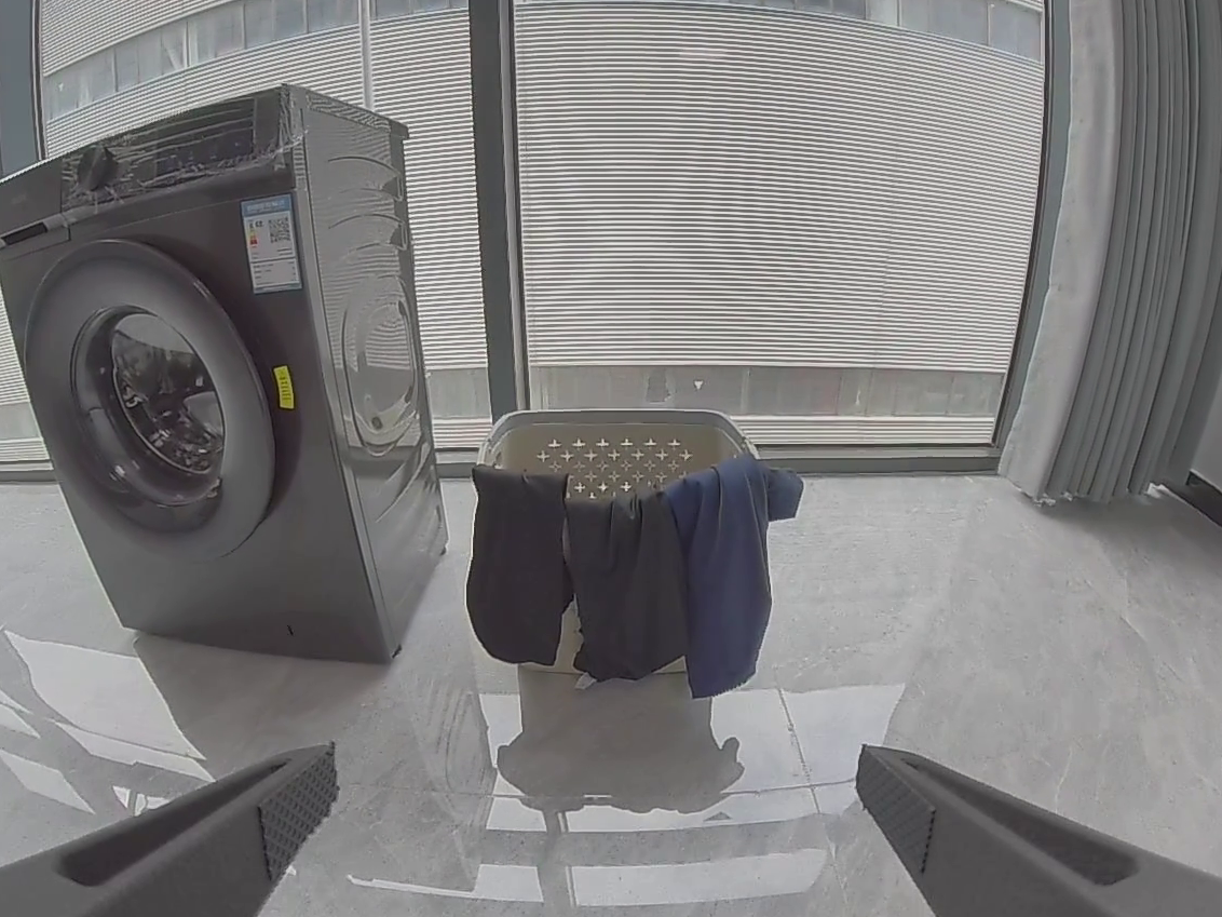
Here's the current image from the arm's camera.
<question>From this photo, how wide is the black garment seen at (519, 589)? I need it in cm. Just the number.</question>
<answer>12.2</answer>
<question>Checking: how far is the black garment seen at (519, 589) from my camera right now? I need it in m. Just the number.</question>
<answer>0.705</answer>
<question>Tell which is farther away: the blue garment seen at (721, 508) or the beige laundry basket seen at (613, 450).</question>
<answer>beige laundry basket</answer>
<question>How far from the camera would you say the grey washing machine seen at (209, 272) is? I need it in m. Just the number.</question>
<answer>0.590</answer>
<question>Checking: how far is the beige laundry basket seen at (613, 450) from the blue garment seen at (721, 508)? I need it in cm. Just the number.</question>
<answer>30.5</answer>
